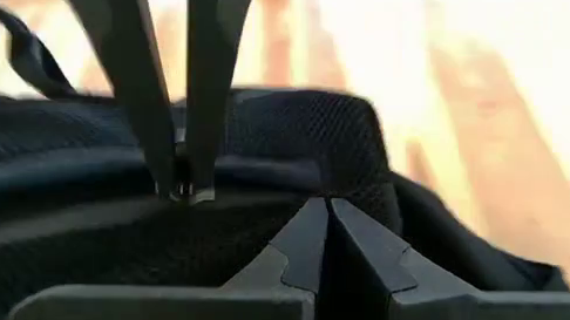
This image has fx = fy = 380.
viewer distance to point [499, 47]:
24.0 cm
viewer distance to point [381, 300]:
6.1 cm
viewer distance to point [556, 218]:
17.0 cm
viewer distance to point [189, 216]:
12.9 cm
viewer distance to point [277, 27]:
30.3 cm
